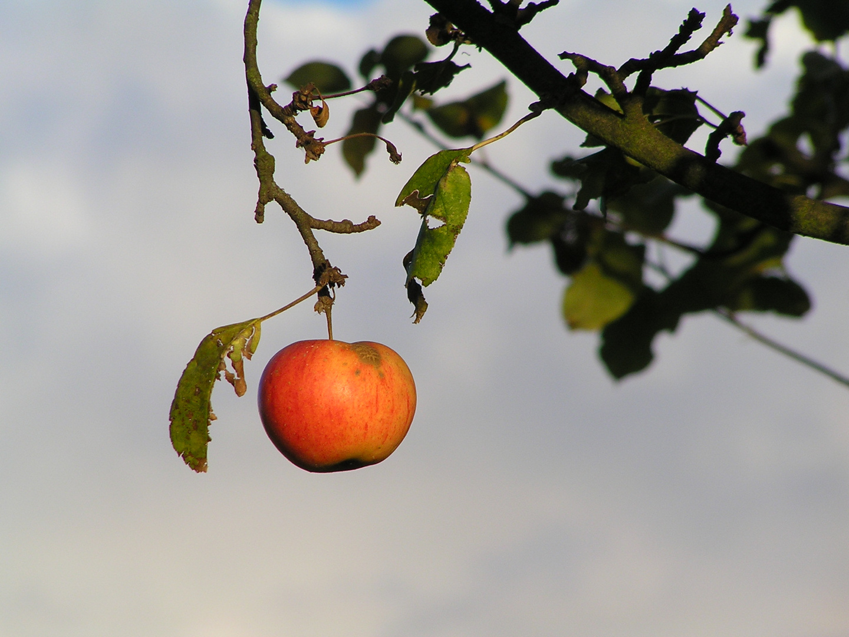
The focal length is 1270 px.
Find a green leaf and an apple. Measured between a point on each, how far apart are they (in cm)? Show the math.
Green leaf: at (202, 385), depth ≈ 53.4 cm
Apple: at (336, 403), depth ≈ 56.0 cm
Difference in the image plane ≈ 5.6 cm
Depth difference = 56.0 - 53.4 = 2.6 cm
Straight-line distance = √(difference in the image plane² + depth difference²) = √(5.6² + 2.6²) = 6.2 cm
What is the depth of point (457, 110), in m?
0.785
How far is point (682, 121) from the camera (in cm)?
57.7
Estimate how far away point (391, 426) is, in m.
0.573
